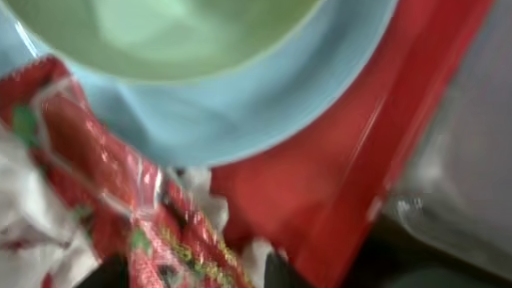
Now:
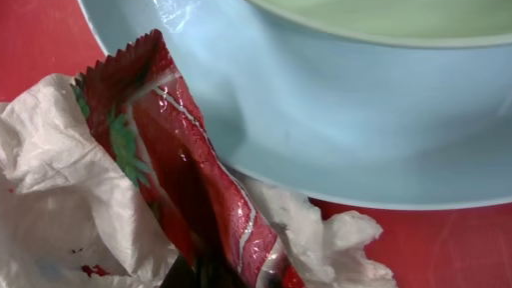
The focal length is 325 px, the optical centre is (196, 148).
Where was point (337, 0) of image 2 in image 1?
[152, 32]
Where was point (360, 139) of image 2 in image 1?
[179, 120]
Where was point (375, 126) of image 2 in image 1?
[186, 111]
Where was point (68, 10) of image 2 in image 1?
out of view
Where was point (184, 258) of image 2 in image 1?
moved
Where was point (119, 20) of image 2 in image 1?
out of view
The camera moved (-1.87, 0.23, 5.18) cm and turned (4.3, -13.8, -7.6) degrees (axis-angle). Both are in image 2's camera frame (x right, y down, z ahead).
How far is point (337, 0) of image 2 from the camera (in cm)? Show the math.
Same point in image 1: (152, 32)
Lens distortion: small
Without the rotation = (152, 32) rotated by (-4.3, 13.8, 7.6) degrees = (244, 59)
Disparity in x = 244 − 337 = -93 px
Pixels from centre = 244 − 196 = 48 px
Depth = (focal length × move right − pixels from centre × move ahead) / disparity = (325 × (-1.87) − 48 × 5.18) / (-93) = (-607.75 − 248.64) / (-93) = -856.39 / (-93) = 9.2 cm
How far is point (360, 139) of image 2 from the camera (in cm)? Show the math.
Same point in image 1: (179, 120)
Lens distortion: small
Without the rotation = (179, 120) rotated by (-4.3, 13.8, 7.6) degrees = (260, 147)
Disparity in x = 260 − 360 = -100 px
Pixels from centre = 260 − 196 = 64 px
Depth = (focal length × move right − pixels from centre × move ahead) / disparity = (325 × (-1.87) − 64 × 5.18) / (-100) = (-607.75 − 331.52) / (-100) = -939.27 / (-100) = 9.4 cm
